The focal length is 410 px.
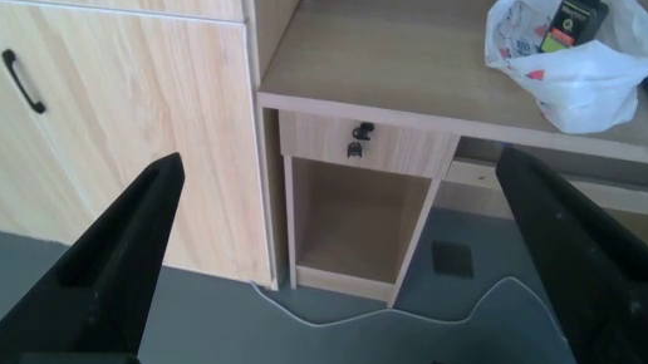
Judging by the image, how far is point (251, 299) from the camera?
1114 millimetres

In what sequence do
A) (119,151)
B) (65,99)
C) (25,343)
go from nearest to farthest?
(25,343), (65,99), (119,151)

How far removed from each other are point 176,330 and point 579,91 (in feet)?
3.296

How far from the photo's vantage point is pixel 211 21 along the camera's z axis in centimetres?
56.2

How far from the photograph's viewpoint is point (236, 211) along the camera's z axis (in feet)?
2.823

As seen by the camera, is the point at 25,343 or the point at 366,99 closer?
the point at 25,343

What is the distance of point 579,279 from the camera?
94mm

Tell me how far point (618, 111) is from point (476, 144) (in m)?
0.194

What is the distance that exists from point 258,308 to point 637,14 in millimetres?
1000

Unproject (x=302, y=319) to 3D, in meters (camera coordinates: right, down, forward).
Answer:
(-0.061, 0.366, 1.091)

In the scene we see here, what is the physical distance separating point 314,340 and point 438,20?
2.623 ft

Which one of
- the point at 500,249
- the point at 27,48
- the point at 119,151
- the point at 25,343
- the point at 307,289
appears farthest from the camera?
the point at 500,249

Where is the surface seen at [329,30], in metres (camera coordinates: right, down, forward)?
(0.009, -0.276, 0.757)

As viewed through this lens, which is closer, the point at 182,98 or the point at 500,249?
the point at 182,98

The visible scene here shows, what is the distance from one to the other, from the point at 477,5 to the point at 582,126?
364 mm

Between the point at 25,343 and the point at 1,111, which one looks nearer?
the point at 25,343

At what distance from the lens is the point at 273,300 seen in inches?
43.95

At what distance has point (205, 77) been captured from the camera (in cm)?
62.8

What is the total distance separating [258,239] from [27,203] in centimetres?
59.1

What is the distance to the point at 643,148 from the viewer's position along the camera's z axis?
61.0 centimetres

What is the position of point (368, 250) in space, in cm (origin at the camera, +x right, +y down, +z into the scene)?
(11.5, 18.3, 110.4)

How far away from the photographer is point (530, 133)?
2.033 feet

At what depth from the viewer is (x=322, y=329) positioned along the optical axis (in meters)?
1.079
